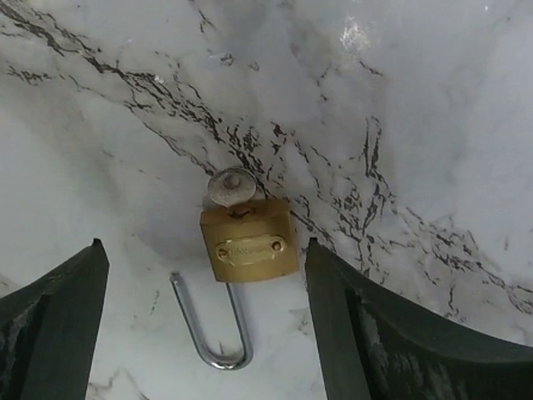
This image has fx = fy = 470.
Width of the brass padlock at <249, 237> please. [cm]
Answer:
Somewhere near 3.0 cm.
What depth would a depth sensor at the camera report for the brass padlock at <249, 237>? [cm]
Answer:
Around 15.7 cm.
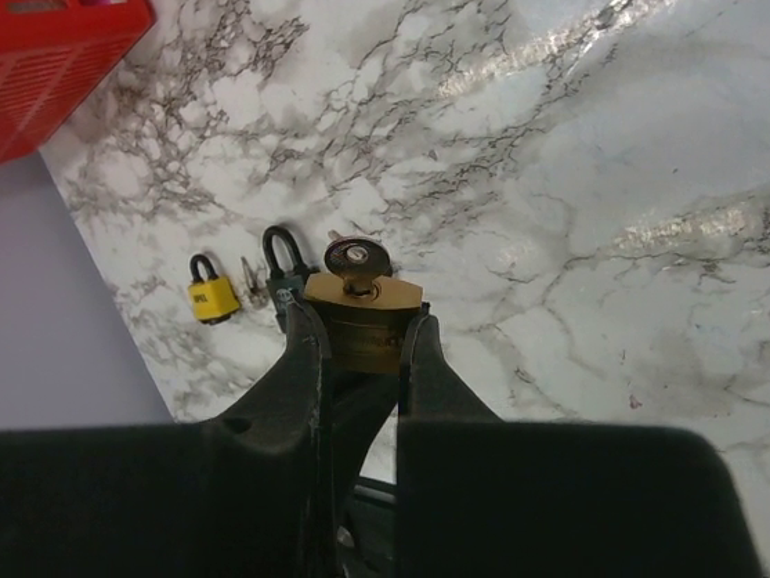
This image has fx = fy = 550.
What depth would a depth sensor at the camera report for the brass padlock at <214, 302>? [cm]
Answer:
Around 51.4 cm.
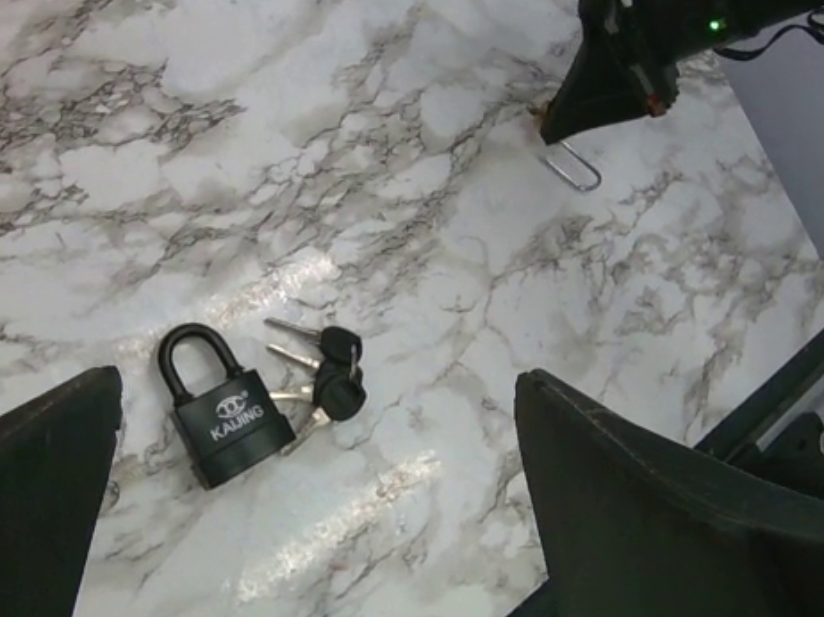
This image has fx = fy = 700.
What depth would a depth sensor at the camera report for the key at <337, 343>? [cm]
Answer:
Around 43.7 cm.
